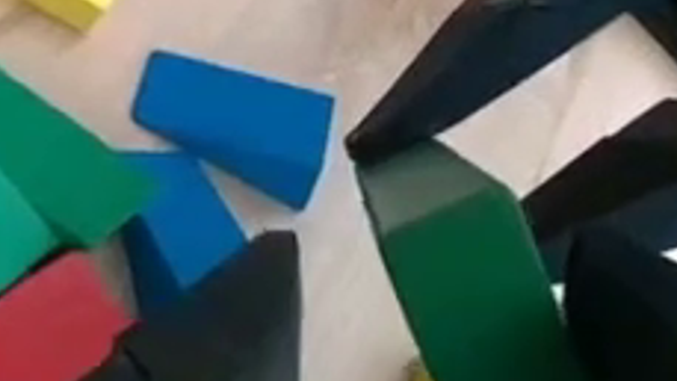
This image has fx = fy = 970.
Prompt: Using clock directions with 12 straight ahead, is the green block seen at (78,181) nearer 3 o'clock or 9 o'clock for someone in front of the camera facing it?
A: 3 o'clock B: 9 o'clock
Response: A: 3 o'clock

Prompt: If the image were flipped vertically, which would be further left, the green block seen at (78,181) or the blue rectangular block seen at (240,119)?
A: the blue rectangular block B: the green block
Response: B: the green block

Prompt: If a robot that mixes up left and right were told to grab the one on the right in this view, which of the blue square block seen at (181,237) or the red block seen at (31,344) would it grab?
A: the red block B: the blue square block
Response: A: the red block

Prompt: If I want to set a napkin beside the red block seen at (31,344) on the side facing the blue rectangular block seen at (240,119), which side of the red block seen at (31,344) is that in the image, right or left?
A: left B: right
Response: B: right

